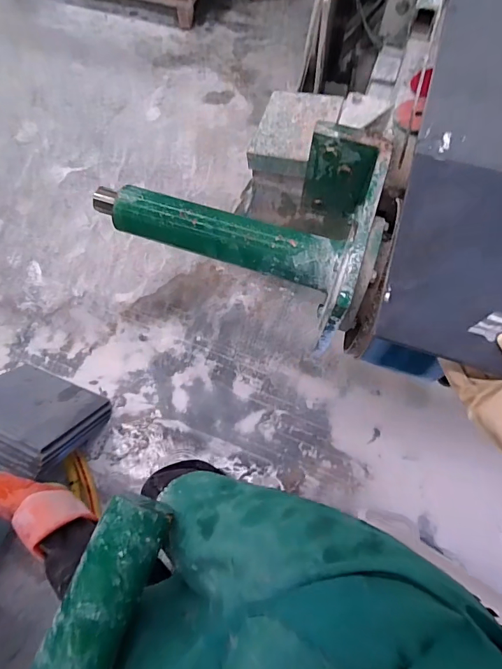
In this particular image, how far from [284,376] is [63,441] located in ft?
2.075

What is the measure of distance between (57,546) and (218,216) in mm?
652

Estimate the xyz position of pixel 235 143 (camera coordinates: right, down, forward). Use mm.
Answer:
(-63, -759, 1558)

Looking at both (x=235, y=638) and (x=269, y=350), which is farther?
(x=269, y=350)

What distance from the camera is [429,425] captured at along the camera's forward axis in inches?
47.23

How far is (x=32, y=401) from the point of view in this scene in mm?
1082

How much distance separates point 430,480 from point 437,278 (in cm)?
82.8

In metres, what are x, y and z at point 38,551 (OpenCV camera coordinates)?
(-0.386, 0.391, 0.752)

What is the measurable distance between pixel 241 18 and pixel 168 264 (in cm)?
127.1

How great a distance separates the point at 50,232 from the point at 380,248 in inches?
49.05

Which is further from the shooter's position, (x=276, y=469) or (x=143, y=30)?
(x=143, y=30)

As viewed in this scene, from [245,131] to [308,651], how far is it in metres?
1.644

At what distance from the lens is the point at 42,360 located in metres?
1.255

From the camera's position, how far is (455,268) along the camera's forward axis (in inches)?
21.29

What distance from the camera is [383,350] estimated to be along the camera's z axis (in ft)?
2.045

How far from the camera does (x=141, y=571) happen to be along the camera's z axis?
51.3 centimetres

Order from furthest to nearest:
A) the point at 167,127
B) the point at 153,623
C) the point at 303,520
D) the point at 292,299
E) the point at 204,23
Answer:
the point at 204,23
the point at 167,127
the point at 292,299
the point at 153,623
the point at 303,520

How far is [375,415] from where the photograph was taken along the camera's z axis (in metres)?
1.236

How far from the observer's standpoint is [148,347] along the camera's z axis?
4.252 ft

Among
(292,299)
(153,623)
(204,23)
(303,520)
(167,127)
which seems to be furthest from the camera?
(204,23)

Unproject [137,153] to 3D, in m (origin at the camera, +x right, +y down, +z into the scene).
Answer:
(-0.448, -0.715, 1.542)

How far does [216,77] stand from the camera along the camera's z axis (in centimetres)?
166.5

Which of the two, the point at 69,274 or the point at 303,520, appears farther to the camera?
the point at 69,274
